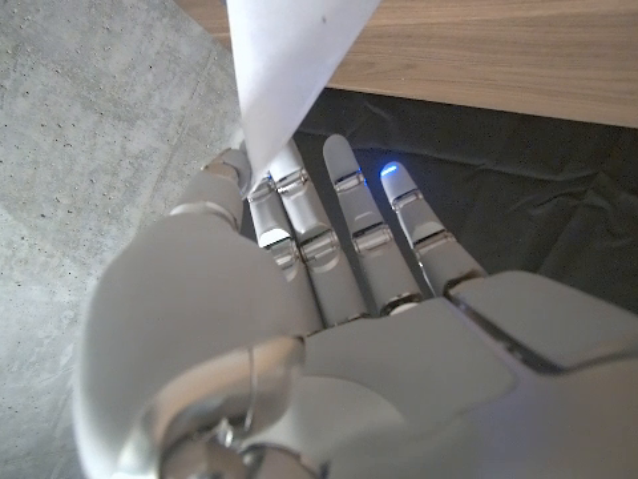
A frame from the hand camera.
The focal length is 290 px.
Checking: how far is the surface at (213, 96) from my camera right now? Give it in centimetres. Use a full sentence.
From where the picture was taken, the surface at (213, 96) is about 82.5 centimetres away.
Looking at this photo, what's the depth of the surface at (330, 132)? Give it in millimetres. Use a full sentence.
Relative to the camera, the surface at (330, 132) sits at a depth of 652 millimetres.
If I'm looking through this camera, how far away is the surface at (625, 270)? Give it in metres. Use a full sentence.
The camera sees the surface at (625, 270) at a depth of 0.322 metres.
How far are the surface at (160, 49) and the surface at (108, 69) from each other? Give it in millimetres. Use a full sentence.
A straight line from the surface at (160, 49) to the surface at (108, 69) would be 131 millimetres long.
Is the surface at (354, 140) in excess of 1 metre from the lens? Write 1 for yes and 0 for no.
0
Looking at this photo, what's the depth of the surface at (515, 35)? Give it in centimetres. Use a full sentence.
The estimated depth of the surface at (515, 35) from the camera is 33.4 centimetres.
